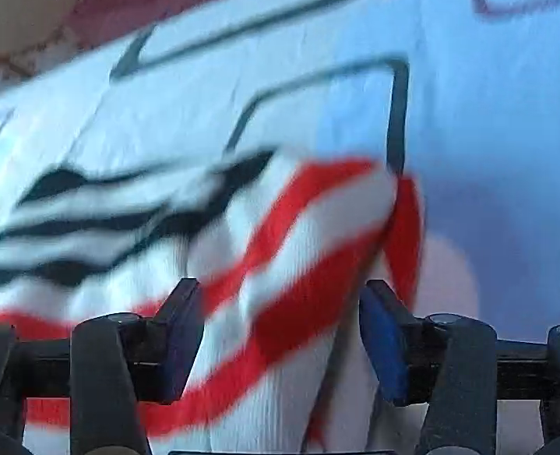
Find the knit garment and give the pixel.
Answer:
(206,238)

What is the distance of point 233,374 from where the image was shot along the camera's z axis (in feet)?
0.558

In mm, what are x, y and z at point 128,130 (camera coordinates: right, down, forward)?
(-111, -69, 412)

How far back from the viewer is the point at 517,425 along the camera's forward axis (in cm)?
14.6

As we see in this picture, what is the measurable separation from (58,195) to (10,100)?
1.168 ft

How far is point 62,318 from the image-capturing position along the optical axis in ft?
0.743

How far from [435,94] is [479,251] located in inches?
4.10

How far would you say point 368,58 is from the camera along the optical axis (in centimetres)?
33.4

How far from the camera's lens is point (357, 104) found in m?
0.309

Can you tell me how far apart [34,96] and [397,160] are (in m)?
0.447

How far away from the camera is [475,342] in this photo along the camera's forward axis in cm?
8.9

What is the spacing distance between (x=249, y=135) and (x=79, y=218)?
0.111m

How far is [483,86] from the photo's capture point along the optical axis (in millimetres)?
270

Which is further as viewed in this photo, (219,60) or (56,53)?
(56,53)

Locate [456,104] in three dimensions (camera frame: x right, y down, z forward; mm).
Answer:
(87, -59, 272)

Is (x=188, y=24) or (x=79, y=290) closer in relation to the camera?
(x=79, y=290)

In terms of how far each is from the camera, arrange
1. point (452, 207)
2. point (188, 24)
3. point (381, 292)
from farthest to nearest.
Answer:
point (188, 24) > point (452, 207) > point (381, 292)

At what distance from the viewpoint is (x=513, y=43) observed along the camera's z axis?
0.282 metres
